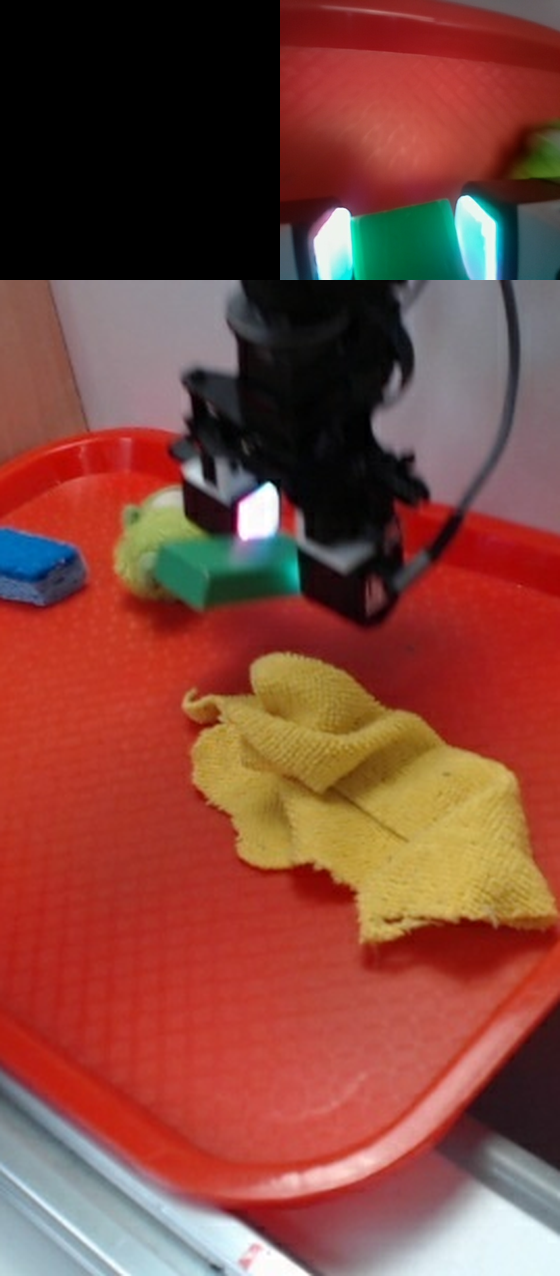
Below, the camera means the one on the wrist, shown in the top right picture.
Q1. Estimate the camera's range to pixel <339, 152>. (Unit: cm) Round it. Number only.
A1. 9

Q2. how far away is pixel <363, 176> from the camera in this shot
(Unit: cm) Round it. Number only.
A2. 9

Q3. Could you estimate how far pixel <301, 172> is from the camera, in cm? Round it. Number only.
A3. 8

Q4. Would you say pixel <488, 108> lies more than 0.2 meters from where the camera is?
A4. no

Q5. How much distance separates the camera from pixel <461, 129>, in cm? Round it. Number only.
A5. 11

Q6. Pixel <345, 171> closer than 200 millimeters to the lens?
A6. yes

